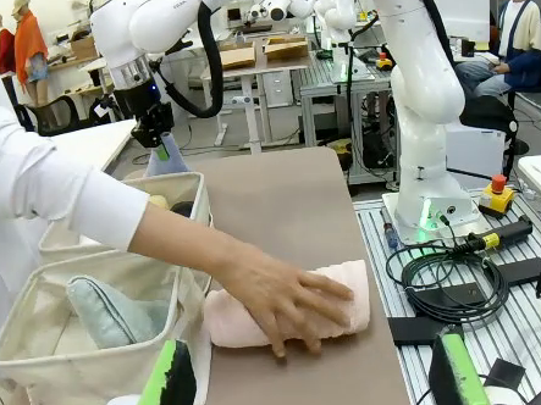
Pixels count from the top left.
- camera range to the spot at pixel (101, 322): 48.3cm
- d(the spot at pixel (40, 376), the spot at pixel (120, 94)): 56.9cm
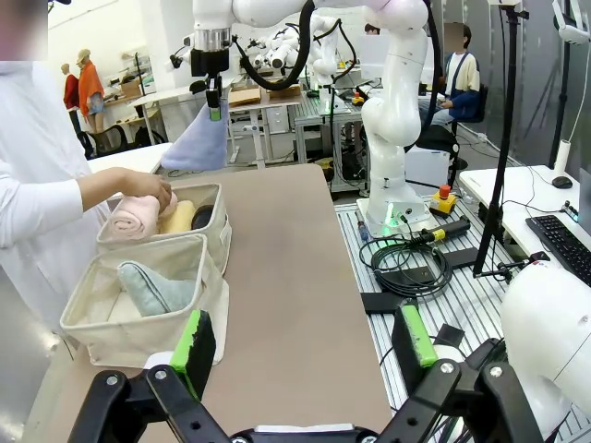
- camera range to the spot at pixel (41, 209): 48.1cm
- d(the spot at pixel (440, 153), the spot at pixel (123, 90)): 409.1cm
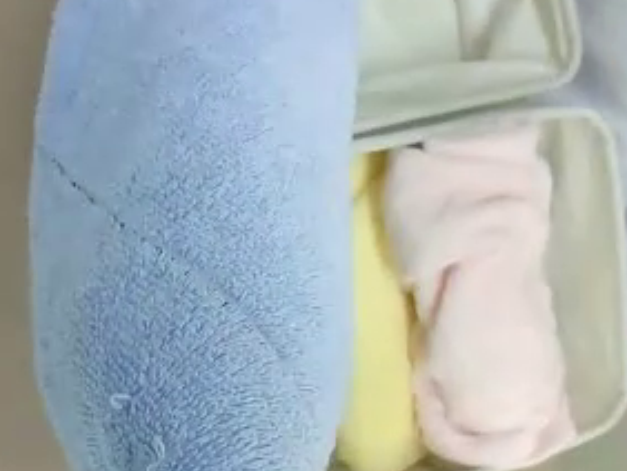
- camera range to the spot at pixel (481, 429): 49.3cm
- d(the spot at pixel (185, 378), the spot at pixel (392, 421)): 41.3cm
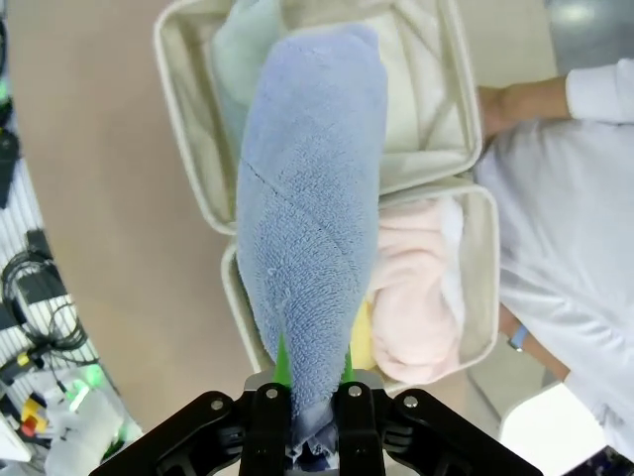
- camera range to the spot at pixel (507, 190): 43.9cm
- d(the spot at pixel (205, 195), the spot at pixel (507, 190)): 38.4cm
